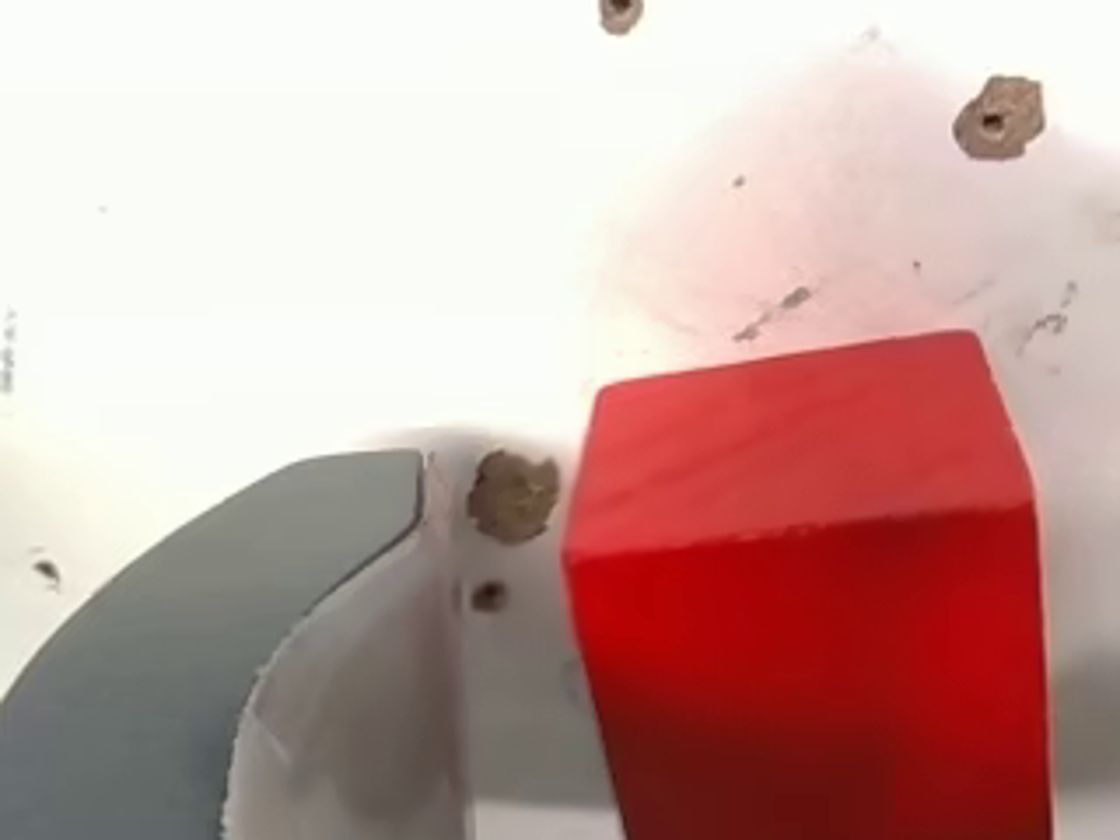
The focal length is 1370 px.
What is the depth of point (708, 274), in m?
0.145
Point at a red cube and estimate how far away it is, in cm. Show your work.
Pixel: (813, 610)
Edge pixels: (571, 632), (1046, 600)
Apparent size = sqrt((1046 - 571)^2 + (632 - 600)^2) = 476 px
True size ≈ 3.9 cm
Depth = focal length * true size / apparent size = 1370 * 3.9 / 476 = 11.2 cm
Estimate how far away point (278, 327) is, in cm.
15.8
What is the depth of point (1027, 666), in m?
0.112
